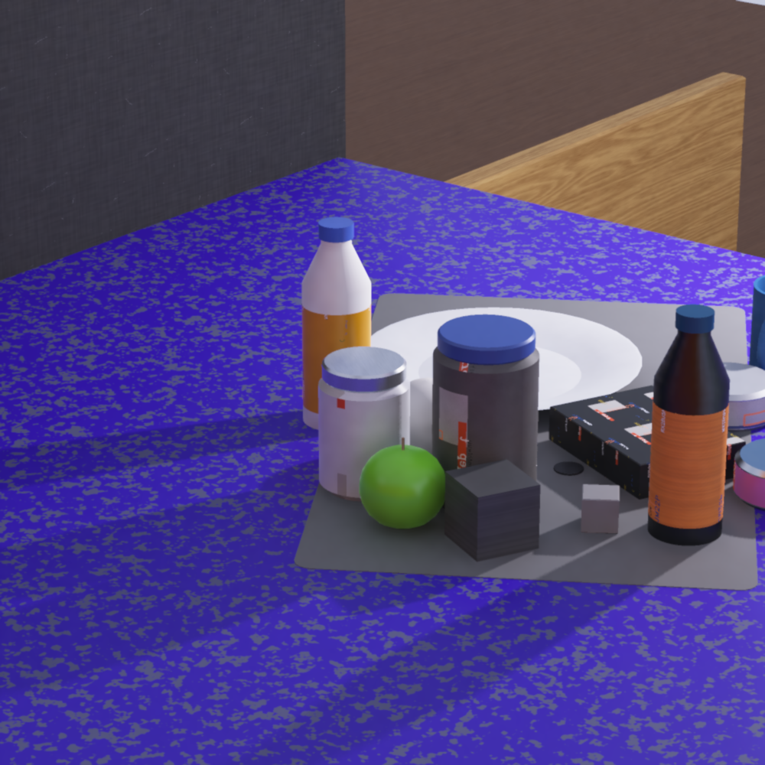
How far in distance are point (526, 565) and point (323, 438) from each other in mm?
213

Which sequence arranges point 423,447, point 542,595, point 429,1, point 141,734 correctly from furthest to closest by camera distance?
point 429,1 > point 423,447 > point 542,595 > point 141,734

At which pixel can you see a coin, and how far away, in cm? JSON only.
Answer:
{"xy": [568, 468], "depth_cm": 221.9}

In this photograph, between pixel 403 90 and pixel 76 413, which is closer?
pixel 76 413

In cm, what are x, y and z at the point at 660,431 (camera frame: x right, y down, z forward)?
(21.6, 3.8, 206.3)

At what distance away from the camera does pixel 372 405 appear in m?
2.12

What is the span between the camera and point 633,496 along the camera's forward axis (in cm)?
217.2

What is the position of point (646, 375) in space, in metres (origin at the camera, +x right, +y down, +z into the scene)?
(0.240, -0.007, 2.420)

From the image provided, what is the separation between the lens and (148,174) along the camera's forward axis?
9.161 ft

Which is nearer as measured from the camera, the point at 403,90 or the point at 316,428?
the point at 316,428

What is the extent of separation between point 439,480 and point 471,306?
0.52 m

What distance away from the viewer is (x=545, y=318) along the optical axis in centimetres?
250.7

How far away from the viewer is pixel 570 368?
2.42 m

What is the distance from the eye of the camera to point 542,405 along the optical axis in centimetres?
231.8

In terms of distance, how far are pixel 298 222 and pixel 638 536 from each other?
83.5 cm

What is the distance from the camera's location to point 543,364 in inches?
95.79

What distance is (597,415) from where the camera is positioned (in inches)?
88.55

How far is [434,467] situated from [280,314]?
20.06 inches
